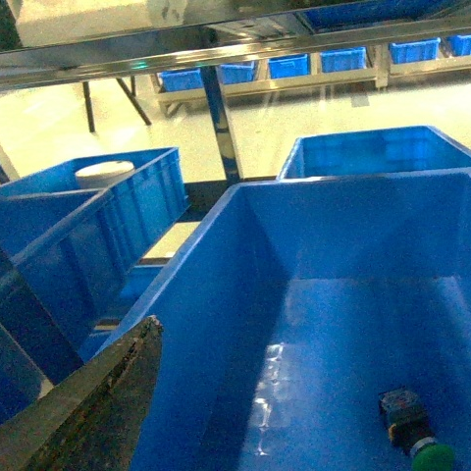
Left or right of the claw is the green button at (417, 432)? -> right
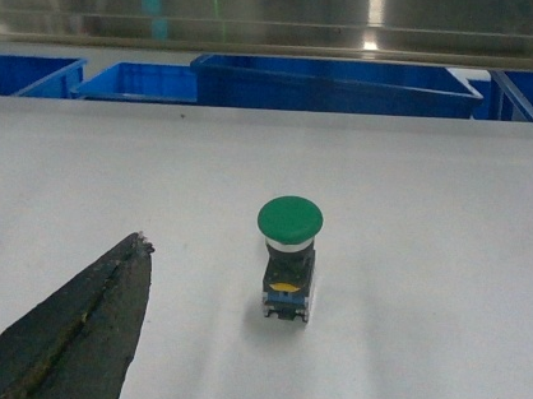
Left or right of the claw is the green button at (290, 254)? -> left
